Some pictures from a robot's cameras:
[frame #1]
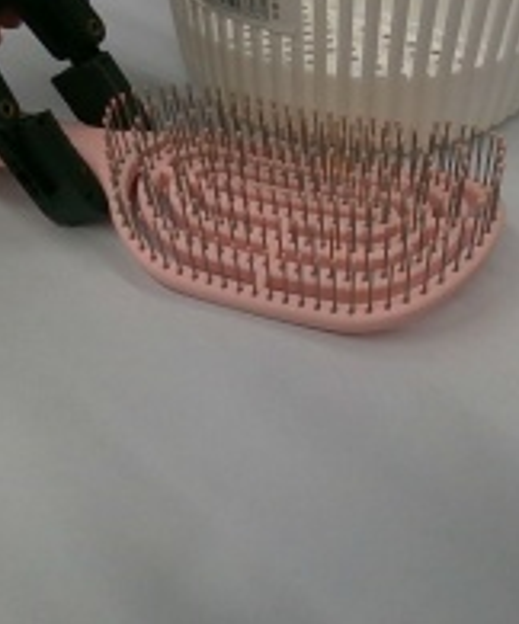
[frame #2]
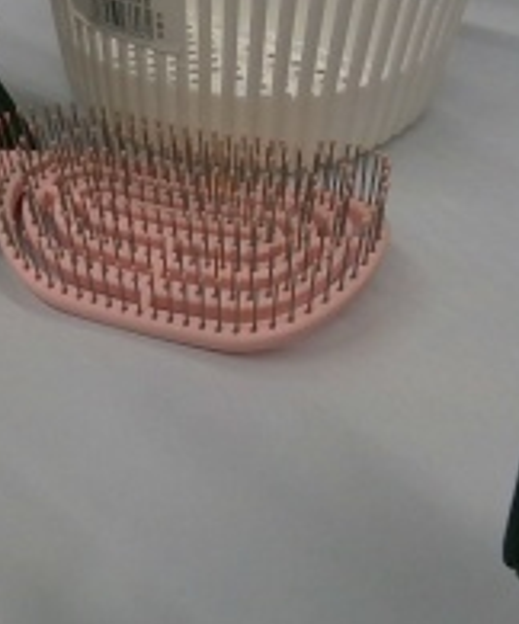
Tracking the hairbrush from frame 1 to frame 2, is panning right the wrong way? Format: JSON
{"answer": "yes"}
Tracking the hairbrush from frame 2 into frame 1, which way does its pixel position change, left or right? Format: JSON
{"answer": "right"}
